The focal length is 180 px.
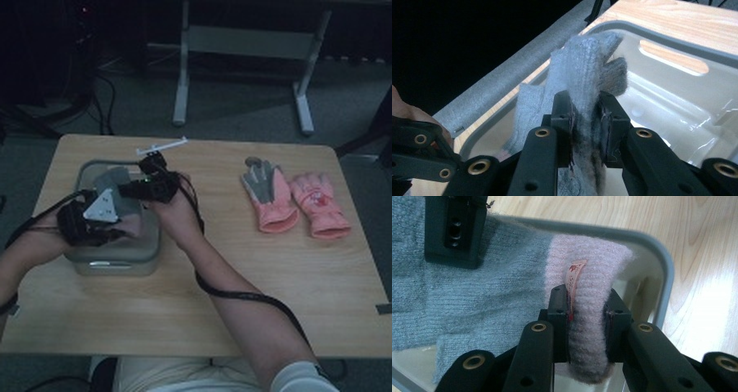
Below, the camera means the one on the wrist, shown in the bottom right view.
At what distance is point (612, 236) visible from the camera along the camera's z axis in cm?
16.1

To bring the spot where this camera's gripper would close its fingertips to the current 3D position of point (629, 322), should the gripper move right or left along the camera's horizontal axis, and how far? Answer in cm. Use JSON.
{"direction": "right", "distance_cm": 1.8}

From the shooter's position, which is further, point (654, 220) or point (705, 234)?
point (654, 220)

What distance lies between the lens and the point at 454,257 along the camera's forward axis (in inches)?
3.33

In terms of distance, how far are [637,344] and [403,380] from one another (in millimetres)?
224

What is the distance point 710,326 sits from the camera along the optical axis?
0.600 feet

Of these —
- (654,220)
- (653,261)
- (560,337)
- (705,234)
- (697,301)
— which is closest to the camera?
(560,337)

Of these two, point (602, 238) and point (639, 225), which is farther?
point (639, 225)

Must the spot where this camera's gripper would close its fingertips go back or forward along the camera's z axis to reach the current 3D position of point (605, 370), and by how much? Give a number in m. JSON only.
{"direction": "back", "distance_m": 0.029}

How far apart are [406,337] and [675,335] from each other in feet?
0.818

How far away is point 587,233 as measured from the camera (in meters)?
0.169

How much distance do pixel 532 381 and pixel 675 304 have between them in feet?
0.662

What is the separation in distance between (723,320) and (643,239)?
0.411ft

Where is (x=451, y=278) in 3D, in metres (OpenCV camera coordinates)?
(-0.083, -0.012, 0.128)

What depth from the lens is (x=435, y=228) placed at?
0.086m

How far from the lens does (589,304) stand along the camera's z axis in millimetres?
90

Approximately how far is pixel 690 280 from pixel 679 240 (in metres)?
0.055

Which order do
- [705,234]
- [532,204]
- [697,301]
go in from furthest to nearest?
[532,204] > [705,234] > [697,301]

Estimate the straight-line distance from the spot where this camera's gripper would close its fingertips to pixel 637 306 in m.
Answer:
0.121

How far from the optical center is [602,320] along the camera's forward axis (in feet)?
0.286

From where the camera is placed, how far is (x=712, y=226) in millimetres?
215

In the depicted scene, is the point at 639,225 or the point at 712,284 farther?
the point at 639,225

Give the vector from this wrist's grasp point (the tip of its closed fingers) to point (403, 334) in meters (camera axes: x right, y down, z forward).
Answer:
(-0.137, 0.024, 0.025)

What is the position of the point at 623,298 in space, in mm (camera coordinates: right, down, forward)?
(71, 5, 217)

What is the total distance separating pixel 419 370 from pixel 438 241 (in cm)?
17.9

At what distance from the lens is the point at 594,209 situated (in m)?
0.273

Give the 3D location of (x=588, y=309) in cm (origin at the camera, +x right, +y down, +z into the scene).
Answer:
(1.2, 0.7, 8.9)
